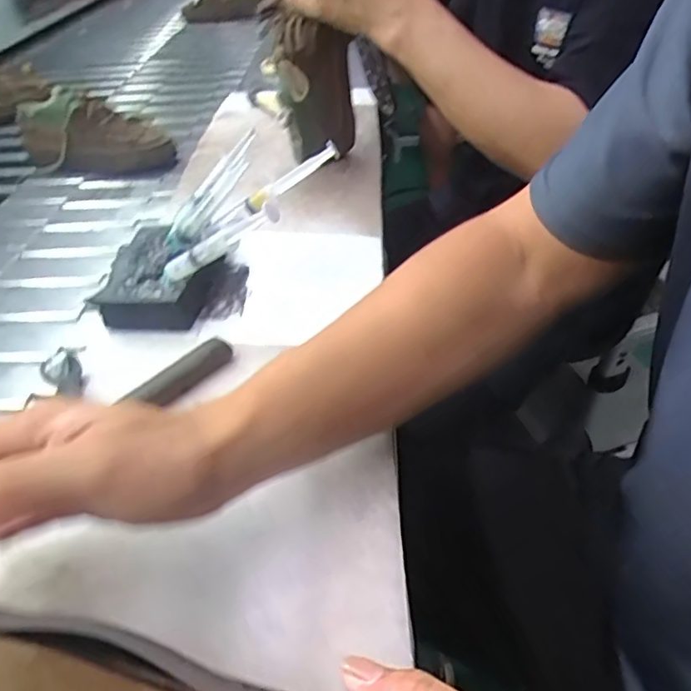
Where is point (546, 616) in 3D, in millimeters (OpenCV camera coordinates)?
(166, 224, 465)

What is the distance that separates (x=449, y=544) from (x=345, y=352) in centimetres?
26.2

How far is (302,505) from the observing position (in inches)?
13.66

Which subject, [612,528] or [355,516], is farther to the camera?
[612,528]

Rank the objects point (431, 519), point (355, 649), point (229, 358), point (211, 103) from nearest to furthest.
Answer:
point (355, 649)
point (229, 358)
point (431, 519)
point (211, 103)

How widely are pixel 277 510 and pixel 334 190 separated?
43.2cm

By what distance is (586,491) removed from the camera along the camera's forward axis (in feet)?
1.610

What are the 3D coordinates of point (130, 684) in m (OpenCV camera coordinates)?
(-0.077, 0.121, 0.201)

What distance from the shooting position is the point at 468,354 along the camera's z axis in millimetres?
340

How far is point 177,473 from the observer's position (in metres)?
0.247

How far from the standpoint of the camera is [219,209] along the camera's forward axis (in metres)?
0.496

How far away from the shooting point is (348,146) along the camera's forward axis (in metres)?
0.717

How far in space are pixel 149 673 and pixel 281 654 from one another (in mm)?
98

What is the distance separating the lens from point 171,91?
1163mm

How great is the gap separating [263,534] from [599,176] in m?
0.277

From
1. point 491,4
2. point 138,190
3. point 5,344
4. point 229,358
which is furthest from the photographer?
point 138,190

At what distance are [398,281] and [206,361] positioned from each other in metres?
0.168

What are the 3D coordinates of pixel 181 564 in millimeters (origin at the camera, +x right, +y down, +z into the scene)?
(-93, 125, 321)

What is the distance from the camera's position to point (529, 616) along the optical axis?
46.7 cm

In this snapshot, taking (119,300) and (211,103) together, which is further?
(211,103)

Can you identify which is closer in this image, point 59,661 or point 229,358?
point 59,661

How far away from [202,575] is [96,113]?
0.780m

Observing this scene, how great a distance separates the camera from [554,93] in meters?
0.541
